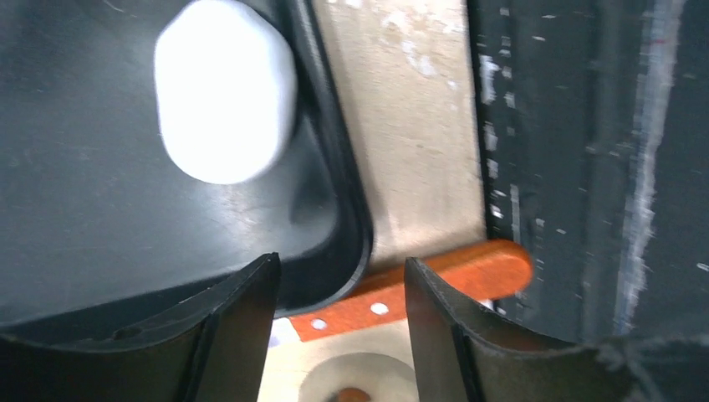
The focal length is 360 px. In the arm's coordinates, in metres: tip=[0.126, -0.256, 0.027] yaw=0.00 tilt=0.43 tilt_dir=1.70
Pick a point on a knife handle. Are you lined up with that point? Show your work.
Knife handle: at (485, 270)
Where the gripper would land: (343, 246)
Offset right in the picture ≈ 0.062 m
Offset up in the picture ≈ -0.006 m
Picture right, in the arm's axes = (cos(yaw), sin(yaw)) = (cos(0.00), sin(0.00)) = (1.000, 0.000)
Picture up, in the arm's axes = (-sin(yaw), cos(yaw)) = (0.000, 1.000)
Move = offset right × picture right + offset up × picture up = 0.062 × (1.000, 0.000) + (-0.006) × (0.000, 1.000) = (0.062, -0.006) m
Target = tip + move = (0.126, -0.256) + (0.062, -0.006) = (0.188, -0.262) m
Distance to move = √(0.062² + (-0.006)²) = 0.062 m
Lined up (within 0.02 m)? 0.062 ≥ 0.02, so no
